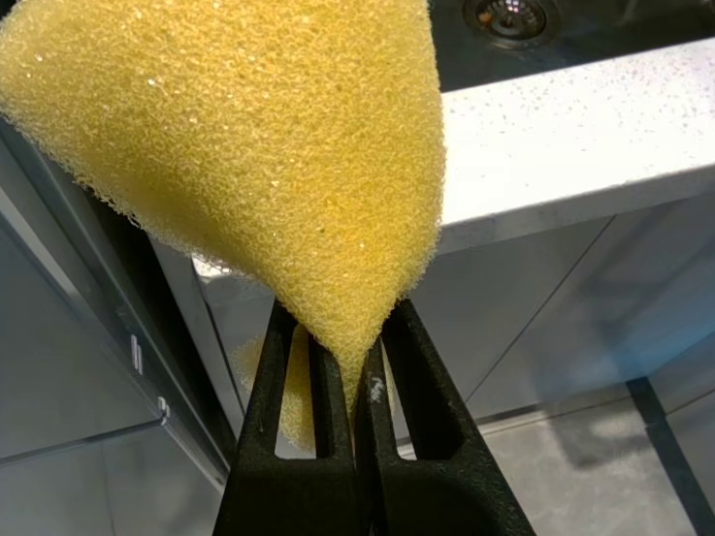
What's the depth of the spot at pixel [620, 258] in this frame, in cm? Just the number.
Answer:
57.4
What's the distance to the spot at pixel [105, 296] from the camera position, in cm? Just the number.
Answer:
34.2
In this image, is the spot at pixel [153, 350] over 80 cm away from the camera?
Answer:
no
